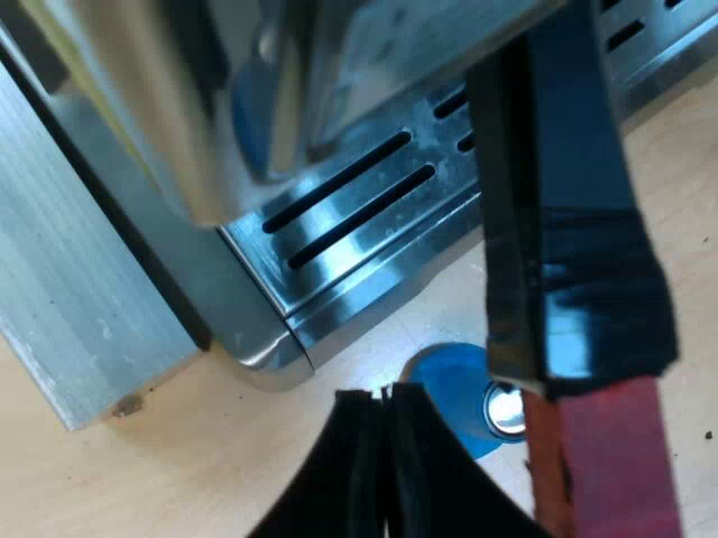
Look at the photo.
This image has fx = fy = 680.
What's the camera's distance to the surface at <136, 224>?
9.5 inches from the camera.
Figure out whether the surface at <677, 116> or the surface at <490, 451> is nearer the camera.
The surface at <490, 451>.
Going by depth from the camera, is the surface at <540, 214> the nearer one relative to the surface at <686, 487>? Return a boolean.
True
Figure out whether the surface at <340, 382> or the surface at <415, 481> is nearer the camera.
the surface at <415, 481>
